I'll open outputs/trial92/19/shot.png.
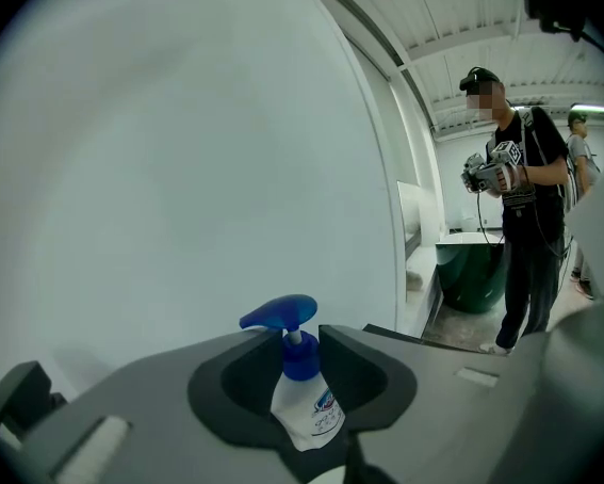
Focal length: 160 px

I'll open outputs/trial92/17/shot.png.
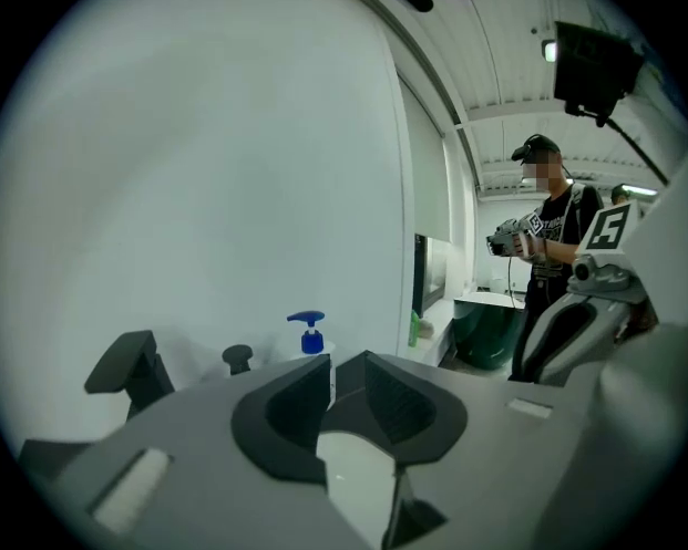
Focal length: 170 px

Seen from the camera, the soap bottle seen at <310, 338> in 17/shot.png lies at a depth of 21.8 centimeters.
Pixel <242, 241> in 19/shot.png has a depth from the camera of 15.1 centimeters.
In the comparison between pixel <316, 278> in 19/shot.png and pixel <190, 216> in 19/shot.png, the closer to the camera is pixel <190, 216> in 19/shot.png.
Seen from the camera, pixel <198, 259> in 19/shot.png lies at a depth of 12.5 centimeters.
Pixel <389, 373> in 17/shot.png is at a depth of 7.8 centimeters.
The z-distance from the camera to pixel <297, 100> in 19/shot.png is 20.5 centimeters.
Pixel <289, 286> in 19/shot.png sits 18.4 centimeters from the camera.
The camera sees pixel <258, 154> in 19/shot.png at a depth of 16.5 centimeters.
